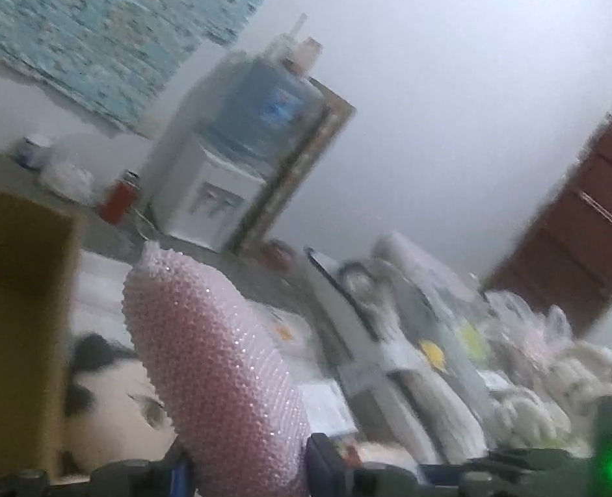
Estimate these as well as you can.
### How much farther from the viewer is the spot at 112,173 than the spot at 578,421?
about 3.4 feet

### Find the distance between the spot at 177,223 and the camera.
about 5.7 feet

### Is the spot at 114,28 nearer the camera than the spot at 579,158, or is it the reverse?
the spot at 114,28

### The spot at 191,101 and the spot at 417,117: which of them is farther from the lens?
the spot at 417,117

